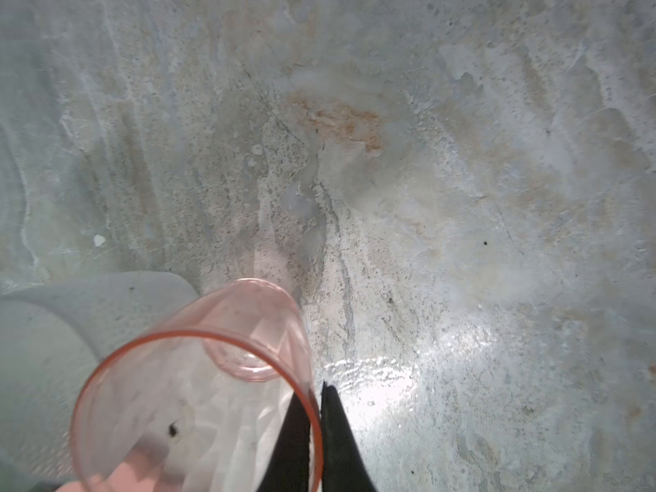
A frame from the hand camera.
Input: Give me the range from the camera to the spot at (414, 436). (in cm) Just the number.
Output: 17.5
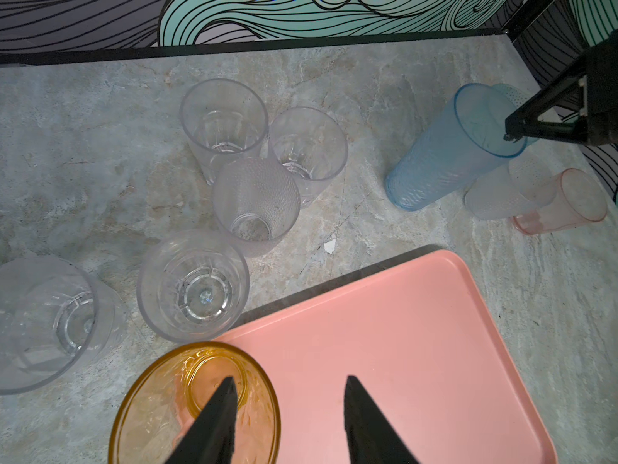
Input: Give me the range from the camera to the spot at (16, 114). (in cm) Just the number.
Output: 27.9
